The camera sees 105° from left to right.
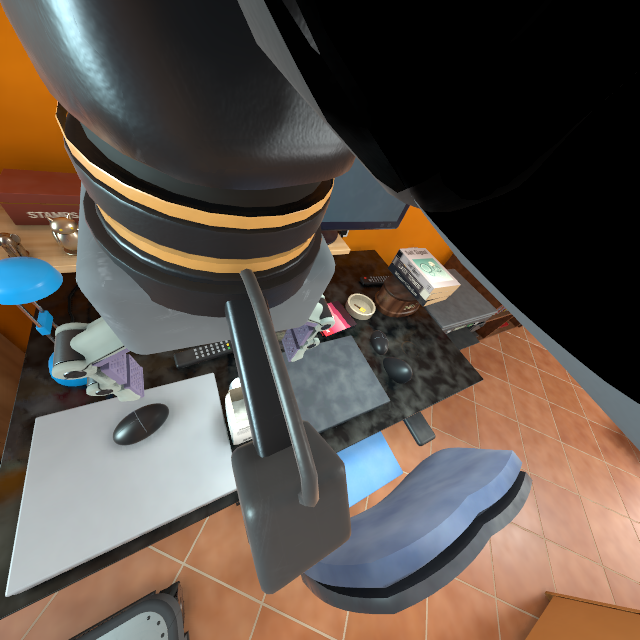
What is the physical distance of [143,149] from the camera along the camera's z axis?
0.036m

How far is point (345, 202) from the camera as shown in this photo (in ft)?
2.113

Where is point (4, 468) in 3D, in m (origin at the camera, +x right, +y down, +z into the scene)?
(-0.585, 0.275, 0.456)

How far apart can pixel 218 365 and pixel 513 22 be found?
73.9cm

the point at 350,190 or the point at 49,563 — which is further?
the point at 350,190

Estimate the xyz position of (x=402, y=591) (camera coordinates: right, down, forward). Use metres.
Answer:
(0.104, 0.341, 0.309)

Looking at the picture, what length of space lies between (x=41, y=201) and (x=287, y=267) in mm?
743

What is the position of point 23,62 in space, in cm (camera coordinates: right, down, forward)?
(-55.9, -48.6, 46.4)

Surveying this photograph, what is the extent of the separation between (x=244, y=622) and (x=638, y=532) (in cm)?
228.8

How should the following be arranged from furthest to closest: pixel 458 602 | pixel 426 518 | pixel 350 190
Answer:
pixel 458 602 → pixel 350 190 → pixel 426 518

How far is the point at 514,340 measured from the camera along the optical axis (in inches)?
94.05

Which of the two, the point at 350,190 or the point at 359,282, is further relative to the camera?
the point at 359,282

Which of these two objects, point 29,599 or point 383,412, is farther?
point 383,412

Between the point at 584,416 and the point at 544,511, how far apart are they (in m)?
1.063

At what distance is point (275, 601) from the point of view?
940 mm

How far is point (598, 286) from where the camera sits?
32 mm

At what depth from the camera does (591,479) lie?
163.6 centimetres

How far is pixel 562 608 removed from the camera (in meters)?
1.061

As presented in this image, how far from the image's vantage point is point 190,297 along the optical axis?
0.211ft

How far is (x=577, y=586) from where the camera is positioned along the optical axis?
1229mm

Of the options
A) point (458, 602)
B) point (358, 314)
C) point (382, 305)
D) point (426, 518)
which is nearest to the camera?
point (426, 518)

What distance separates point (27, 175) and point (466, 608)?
207.5 cm

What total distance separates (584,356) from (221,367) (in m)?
0.736
